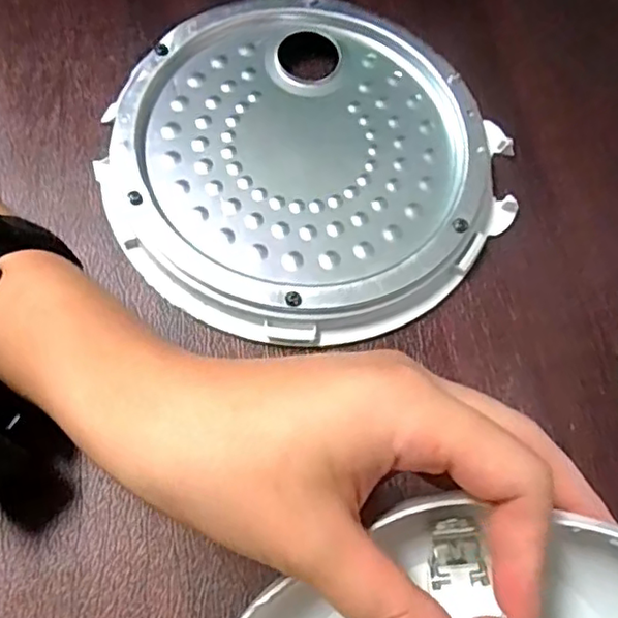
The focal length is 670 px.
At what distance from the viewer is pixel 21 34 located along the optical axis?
0.377 meters

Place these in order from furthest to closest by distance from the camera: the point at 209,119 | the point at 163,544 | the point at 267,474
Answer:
the point at 209,119, the point at 163,544, the point at 267,474

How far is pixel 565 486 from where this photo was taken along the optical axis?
0.207 metres

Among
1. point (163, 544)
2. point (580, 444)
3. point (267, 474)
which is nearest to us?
point (267, 474)

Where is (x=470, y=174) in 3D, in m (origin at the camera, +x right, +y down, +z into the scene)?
(0.080, -0.067, 0.335)

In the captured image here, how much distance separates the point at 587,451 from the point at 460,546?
0.386 ft

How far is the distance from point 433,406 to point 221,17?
0.274 m

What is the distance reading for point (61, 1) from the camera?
391 mm

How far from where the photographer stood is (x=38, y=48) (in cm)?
37.2

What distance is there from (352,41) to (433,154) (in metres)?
0.080

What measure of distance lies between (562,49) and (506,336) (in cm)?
19.6

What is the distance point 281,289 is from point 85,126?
144 mm

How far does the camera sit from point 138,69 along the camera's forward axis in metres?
0.341

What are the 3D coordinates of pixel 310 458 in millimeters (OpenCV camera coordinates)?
(0, 39, 174)

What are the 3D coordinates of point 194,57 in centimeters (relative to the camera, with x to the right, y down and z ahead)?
(-6.1, -13.4, 35.3)

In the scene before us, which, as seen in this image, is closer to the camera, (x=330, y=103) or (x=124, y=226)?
(x=124, y=226)

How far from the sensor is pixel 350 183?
0.334m

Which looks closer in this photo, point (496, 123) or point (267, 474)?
point (267, 474)

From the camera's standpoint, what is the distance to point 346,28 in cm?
36.5

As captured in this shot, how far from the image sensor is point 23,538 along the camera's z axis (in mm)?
271

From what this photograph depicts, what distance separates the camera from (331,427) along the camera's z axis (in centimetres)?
17.4

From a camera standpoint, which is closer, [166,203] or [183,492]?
[183,492]

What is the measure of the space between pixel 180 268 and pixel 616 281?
21.9 cm
